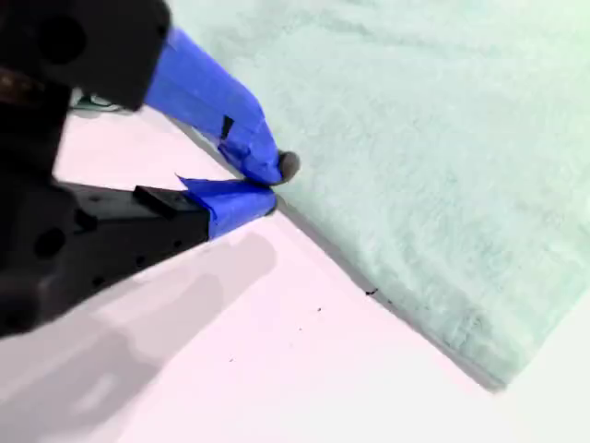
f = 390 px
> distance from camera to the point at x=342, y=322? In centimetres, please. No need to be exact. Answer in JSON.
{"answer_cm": 14}
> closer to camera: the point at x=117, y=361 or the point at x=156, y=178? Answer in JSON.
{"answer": "point at x=117, y=361"}
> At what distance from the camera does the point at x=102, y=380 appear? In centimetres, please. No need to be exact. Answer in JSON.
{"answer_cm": 13}
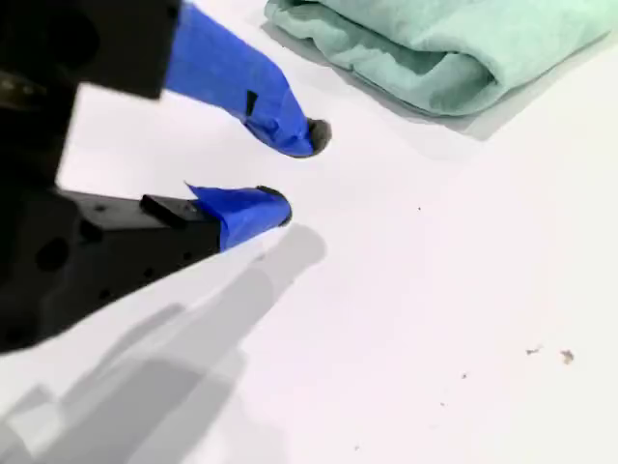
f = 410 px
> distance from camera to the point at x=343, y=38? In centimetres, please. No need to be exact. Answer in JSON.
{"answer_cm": 25}
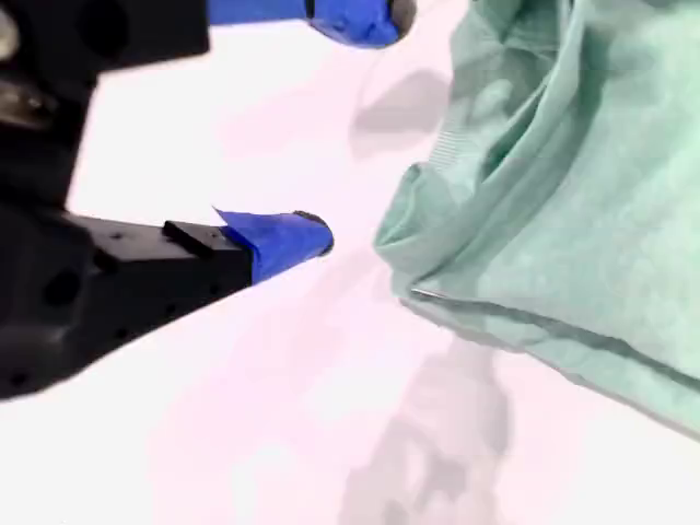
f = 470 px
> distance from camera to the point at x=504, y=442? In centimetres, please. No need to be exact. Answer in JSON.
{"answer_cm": 15}
